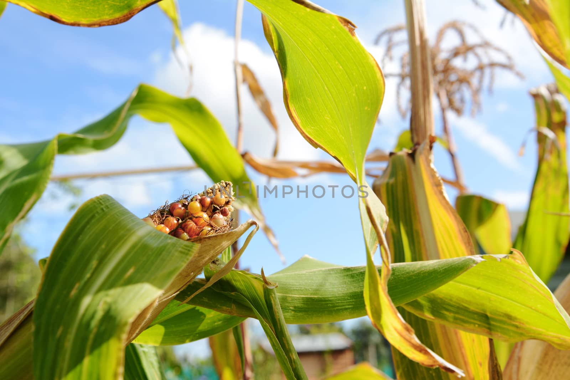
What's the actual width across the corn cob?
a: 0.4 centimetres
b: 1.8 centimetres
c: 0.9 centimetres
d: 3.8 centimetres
d: 3.8 centimetres
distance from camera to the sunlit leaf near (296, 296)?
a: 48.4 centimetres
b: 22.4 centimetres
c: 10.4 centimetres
a: 48.4 centimetres
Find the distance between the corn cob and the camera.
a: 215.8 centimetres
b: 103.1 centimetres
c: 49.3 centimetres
c: 49.3 centimetres
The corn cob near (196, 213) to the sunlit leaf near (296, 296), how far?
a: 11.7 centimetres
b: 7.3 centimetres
a: 11.7 centimetres
